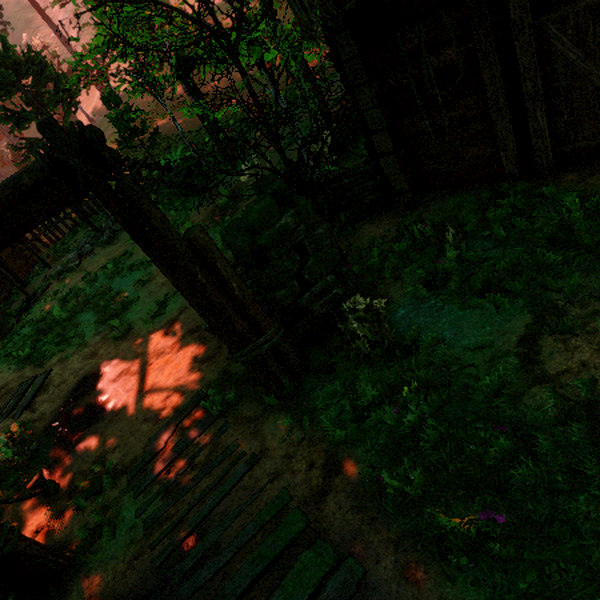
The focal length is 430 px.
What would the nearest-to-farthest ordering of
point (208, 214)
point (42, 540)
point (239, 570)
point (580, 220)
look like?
point (239, 570) < point (580, 220) < point (42, 540) < point (208, 214)

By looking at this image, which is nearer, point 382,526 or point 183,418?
point 382,526

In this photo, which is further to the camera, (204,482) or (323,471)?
(204,482)

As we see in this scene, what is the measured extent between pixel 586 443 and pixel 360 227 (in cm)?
536

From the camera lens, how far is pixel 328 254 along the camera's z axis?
216 inches

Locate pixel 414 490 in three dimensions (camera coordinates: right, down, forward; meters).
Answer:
(0.99, 1.65, 3.56)

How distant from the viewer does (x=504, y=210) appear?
600 cm

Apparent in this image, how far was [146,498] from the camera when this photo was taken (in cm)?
535

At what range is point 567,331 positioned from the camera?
4025 millimetres

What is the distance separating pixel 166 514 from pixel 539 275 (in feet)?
16.9

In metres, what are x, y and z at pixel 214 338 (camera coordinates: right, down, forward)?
(-1.51, 0.69, 7.53)

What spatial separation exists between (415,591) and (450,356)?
213 centimetres

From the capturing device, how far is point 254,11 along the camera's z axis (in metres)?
12.6

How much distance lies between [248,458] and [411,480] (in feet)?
6.88

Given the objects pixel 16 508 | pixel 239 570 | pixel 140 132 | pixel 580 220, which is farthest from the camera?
pixel 140 132

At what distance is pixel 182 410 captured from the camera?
20.8ft

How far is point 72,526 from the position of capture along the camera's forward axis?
18.7 ft

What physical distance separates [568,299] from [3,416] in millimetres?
10709

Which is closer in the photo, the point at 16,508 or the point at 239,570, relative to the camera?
the point at 239,570

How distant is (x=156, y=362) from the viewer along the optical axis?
7907 millimetres

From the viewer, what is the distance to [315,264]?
17.9 ft

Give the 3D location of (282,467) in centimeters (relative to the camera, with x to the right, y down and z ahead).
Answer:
(-20, 187, 463)

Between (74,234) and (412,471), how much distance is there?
21.2m
